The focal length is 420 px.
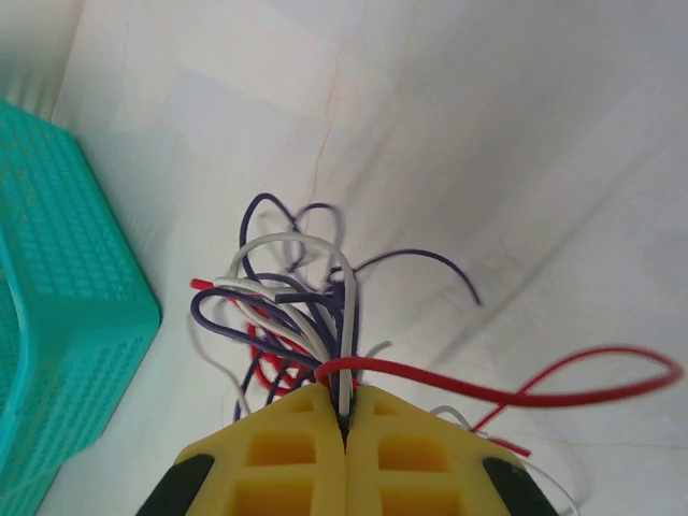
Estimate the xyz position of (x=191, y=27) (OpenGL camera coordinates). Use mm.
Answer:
(-115, 176, -320)

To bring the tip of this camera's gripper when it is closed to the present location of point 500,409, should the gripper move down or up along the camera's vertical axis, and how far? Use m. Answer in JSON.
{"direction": "down", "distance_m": 0.029}

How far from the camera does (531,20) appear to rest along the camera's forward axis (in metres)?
0.169

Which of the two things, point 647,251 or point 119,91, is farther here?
point 119,91

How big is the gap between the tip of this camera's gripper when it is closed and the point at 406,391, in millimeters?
118

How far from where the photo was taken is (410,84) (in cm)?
20.4

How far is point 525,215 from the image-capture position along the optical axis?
171mm

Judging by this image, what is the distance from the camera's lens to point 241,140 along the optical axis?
0.925 feet

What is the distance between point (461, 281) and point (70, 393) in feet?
0.951

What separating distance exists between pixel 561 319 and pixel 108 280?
1.006 feet

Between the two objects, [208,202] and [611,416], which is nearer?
[611,416]

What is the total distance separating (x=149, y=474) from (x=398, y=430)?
36.7 cm

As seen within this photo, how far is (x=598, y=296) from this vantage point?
0.155 m

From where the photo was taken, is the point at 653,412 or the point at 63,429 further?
the point at 63,429

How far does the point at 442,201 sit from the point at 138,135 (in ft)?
0.979

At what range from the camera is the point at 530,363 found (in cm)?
16.9

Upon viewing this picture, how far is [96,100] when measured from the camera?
42.6 centimetres

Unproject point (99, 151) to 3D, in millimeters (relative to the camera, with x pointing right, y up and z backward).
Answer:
(-243, 107, -419)

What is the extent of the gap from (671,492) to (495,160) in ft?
0.440

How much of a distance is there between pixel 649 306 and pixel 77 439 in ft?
1.412

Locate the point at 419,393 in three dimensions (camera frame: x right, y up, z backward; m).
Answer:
(0.037, -0.064, -0.200)

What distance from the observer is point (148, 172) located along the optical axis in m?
0.358

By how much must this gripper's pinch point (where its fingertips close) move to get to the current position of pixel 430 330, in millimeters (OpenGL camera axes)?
(40, 0, -102)

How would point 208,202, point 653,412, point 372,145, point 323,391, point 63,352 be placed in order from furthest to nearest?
point 208,202 → point 63,352 → point 372,145 → point 653,412 → point 323,391

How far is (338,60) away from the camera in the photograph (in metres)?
0.232

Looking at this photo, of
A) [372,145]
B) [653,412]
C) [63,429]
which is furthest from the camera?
[63,429]

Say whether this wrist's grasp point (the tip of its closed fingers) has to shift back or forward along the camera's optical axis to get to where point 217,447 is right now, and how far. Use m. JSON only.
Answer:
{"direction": "back", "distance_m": 0.029}
